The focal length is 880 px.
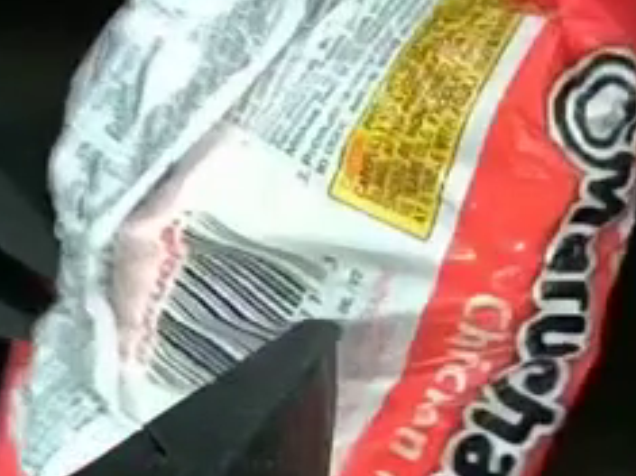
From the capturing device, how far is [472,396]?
11.4 cm

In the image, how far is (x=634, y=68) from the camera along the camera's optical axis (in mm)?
109

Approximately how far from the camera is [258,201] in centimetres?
12.9

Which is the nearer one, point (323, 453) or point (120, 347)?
point (323, 453)

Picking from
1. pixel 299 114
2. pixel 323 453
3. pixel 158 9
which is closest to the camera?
pixel 323 453

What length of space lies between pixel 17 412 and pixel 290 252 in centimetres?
7.4

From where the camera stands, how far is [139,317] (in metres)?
0.14

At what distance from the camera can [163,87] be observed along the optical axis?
0.485 ft

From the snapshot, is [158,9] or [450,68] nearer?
[450,68]

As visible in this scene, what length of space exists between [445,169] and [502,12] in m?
0.02

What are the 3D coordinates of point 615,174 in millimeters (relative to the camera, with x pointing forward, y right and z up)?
(109, 38, 8)

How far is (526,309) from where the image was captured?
111 millimetres

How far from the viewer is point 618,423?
135mm

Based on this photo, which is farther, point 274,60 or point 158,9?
point 158,9

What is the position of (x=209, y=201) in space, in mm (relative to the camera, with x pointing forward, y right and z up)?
(135, -15, 6)

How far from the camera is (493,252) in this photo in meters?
0.11

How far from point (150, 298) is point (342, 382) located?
36 mm

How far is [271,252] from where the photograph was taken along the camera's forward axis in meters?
0.13

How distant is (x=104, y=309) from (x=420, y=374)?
0.06 meters

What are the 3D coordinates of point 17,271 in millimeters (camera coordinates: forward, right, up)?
(179, -56, -6)

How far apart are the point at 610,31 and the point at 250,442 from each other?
0.231 ft

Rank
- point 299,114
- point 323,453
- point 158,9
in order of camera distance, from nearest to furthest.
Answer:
point 323,453
point 299,114
point 158,9

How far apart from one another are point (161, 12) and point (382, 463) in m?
0.09
